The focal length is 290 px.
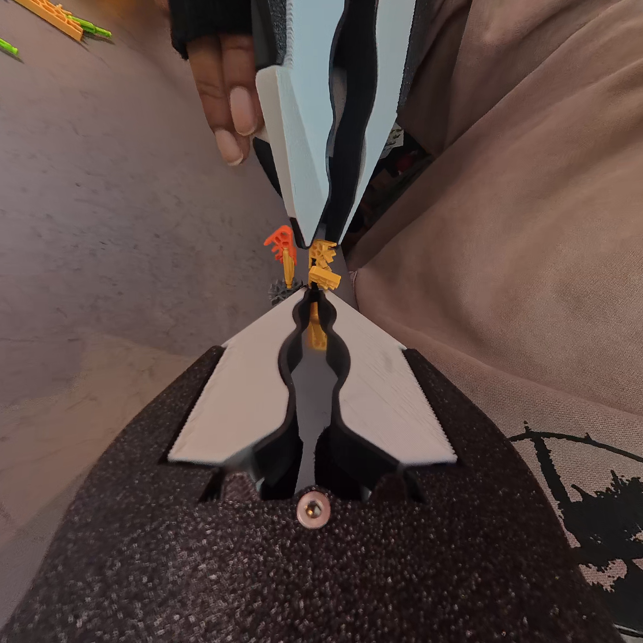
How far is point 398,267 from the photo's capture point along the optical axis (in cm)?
31.0

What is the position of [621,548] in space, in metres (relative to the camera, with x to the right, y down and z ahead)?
(0.163, 0.123, 0.162)

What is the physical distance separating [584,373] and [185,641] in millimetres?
238

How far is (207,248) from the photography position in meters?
0.212

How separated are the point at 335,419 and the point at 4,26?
0.311 m

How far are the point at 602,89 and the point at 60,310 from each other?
0.368 metres

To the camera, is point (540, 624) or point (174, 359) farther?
point (174, 359)

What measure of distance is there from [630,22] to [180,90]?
370mm

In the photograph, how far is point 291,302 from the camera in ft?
0.401

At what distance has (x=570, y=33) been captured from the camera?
23.9 centimetres

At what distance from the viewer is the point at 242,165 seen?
30.2cm

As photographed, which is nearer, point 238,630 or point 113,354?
point 238,630

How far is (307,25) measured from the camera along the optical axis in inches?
3.66

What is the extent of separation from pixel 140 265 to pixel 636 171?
0.323m

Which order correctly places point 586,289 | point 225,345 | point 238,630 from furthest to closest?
point 586,289 → point 225,345 → point 238,630

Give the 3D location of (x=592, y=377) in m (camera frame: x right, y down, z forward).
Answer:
(0.169, 0.035, 0.186)

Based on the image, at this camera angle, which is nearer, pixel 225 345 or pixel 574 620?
pixel 574 620

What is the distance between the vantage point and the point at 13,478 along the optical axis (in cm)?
9.8

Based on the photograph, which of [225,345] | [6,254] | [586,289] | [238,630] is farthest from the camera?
[586,289]

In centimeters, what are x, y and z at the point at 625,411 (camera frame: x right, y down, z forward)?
(17.7, 5.2, 17.3)

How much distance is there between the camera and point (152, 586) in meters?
0.043

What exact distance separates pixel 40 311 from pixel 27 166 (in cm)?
8.6

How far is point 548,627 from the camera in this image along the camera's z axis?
0.040m
